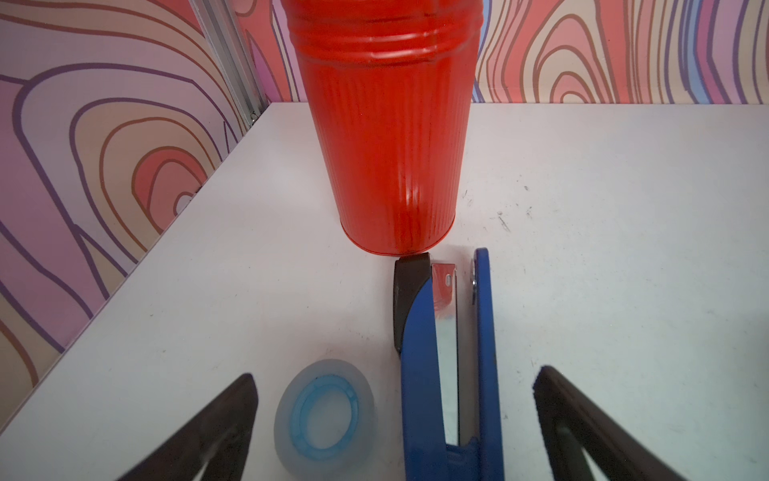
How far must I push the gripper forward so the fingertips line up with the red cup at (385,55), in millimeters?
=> About 74 mm.
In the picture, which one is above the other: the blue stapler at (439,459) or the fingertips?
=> The fingertips appear above the blue stapler at (439,459) in the picture.
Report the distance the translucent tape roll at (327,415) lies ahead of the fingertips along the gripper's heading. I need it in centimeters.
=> About 2.8 cm along the axis.
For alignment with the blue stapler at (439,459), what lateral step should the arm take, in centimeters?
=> 2.3 cm to the right, roughly.
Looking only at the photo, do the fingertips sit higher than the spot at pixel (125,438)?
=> Yes.
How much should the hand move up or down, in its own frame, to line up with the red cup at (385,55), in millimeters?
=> The gripper's vertical error to the red cup at (385,55), expressed in its own frame, is 101 mm up.
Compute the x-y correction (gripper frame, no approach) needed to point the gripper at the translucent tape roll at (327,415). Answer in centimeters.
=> Shift 3.2 cm to the left and 6.0 cm down.
